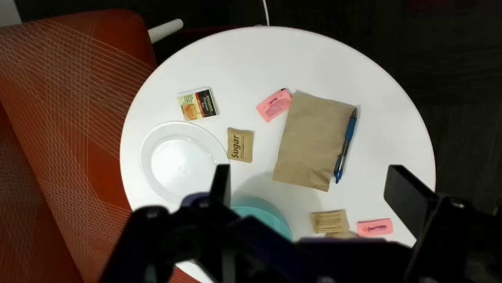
Q: Please estimate the real-world length of the tan napkin, taking its longest visible dimension. (Unit: cm)
A: 15.5
Q: I'd like the distance from the camera to the tan napkin. (Unit: cm)
A: 49.1
Q: Judging by the image, how wide do you think the tan napkin is? (Unit: cm)
A: 10.2
